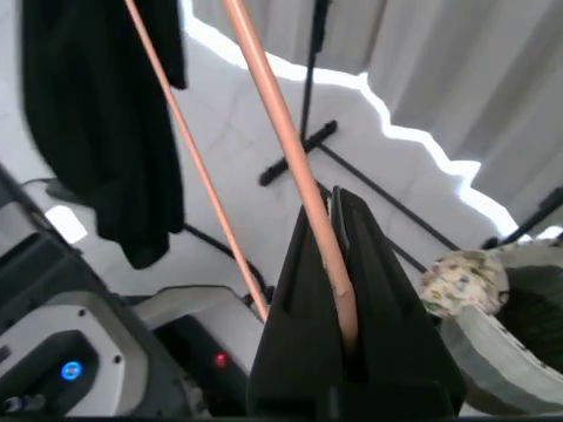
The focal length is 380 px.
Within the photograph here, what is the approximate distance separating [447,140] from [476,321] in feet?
2.836

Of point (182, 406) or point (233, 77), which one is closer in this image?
point (182, 406)

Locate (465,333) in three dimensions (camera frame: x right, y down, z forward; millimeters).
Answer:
(403, 269, 804)

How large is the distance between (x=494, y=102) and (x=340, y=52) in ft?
2.183

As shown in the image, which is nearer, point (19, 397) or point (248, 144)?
point (19, 397)

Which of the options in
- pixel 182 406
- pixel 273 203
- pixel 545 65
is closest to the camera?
pixel 182 406

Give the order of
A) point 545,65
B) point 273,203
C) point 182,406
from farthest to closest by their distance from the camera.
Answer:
point 273,203 → point 545,65 → point 182,406

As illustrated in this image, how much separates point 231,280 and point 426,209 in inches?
28.59

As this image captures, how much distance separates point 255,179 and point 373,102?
0.620m

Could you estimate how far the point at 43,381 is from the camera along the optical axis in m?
0.374

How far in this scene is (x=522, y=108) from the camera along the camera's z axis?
3.624 ft

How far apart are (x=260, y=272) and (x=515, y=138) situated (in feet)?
3.031

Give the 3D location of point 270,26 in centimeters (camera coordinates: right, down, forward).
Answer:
(-4.9, -83.2, 169.4)

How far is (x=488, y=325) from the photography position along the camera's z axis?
699 mm

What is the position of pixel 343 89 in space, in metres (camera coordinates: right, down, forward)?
(0.263, -0.517, 1.594)

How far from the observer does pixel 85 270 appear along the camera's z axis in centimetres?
41.7

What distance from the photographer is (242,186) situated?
1361 millimetres

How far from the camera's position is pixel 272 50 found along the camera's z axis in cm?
170.5

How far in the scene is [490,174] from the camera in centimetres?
132.9

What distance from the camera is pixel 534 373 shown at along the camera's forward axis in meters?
0.664

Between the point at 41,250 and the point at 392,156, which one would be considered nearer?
the point at 41,250

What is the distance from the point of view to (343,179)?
4.516 feet

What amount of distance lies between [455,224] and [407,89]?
21.20 inches
